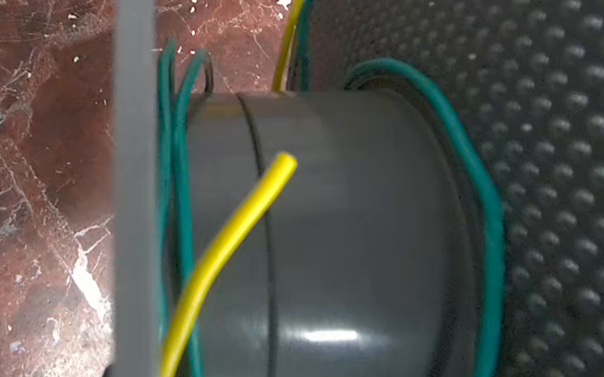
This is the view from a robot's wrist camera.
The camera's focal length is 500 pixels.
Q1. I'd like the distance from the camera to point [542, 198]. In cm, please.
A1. 9.9 centimetres

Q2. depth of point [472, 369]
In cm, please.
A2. 11.4 centimetres

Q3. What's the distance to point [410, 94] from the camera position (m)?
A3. 0.123 metres

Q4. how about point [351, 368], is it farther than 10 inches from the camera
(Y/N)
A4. N

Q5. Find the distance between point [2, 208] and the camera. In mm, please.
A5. 275 millimetres

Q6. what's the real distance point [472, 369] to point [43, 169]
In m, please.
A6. 0.257 metres

